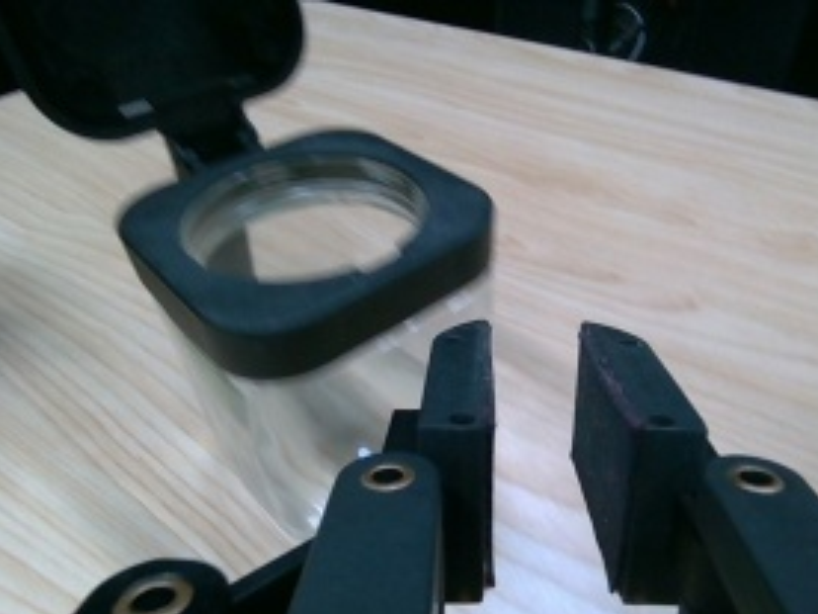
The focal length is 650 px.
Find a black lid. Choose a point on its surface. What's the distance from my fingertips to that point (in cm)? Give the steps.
Where the fingertips would meet: at (533, 393), depth ≈ 11.2 cm
Black lid: at (120, 60), depth ≈ 15.4 cm
Ahead = object depth − fingertip depth = 15.4 − 11.2 = 4.2 cm
Right of the fingertips ≈ -9.6 cm
Down from the fingertips ≈ -7.8 cm
Distance = √(ahead² + right² + down²) = √(4.2² + (-9.6)² + (-7.8)²) = 13.1 cm
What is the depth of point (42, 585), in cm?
17.1
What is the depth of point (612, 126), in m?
0.372
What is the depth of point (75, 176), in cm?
34.2
